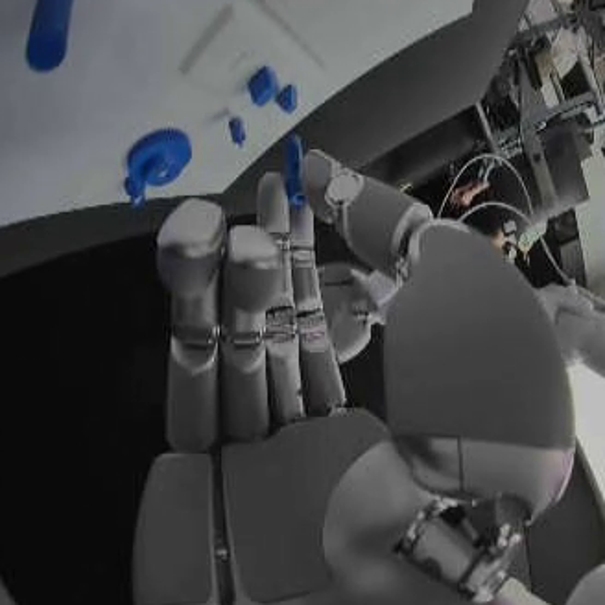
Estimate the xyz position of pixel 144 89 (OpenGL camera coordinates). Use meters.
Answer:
(-0.114, 0.110, -0.127)

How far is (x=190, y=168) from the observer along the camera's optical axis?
10.11 inches

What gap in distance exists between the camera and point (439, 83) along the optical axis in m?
0.290

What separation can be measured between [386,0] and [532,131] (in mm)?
1186

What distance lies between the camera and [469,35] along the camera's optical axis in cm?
17.9

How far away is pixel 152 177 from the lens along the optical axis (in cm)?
19.3

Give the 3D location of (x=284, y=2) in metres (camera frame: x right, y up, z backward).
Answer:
(-0.018, 0.144, -0.106)

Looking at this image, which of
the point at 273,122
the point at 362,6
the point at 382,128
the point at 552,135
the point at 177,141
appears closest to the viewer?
the point at 362,6

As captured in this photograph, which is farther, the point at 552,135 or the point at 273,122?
the point at 552,135

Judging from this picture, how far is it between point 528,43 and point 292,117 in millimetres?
1228

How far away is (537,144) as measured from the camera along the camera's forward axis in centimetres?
67.6

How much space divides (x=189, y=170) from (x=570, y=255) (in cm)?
380.9

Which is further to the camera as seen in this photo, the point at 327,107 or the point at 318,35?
the point at 327,107

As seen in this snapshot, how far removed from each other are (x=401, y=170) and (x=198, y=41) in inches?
55.48

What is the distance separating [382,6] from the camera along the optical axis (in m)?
0.127

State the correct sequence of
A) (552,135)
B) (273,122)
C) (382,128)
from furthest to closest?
(552,135), (382,128), (273,122)

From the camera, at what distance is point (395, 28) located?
15.6cm

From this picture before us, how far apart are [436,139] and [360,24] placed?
123.7 centimetres

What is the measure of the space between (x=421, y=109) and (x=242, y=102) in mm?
373

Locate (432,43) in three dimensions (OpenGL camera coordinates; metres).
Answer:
(0.139, 0.236, -0.189)

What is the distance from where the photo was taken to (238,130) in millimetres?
193

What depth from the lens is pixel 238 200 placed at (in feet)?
1.469
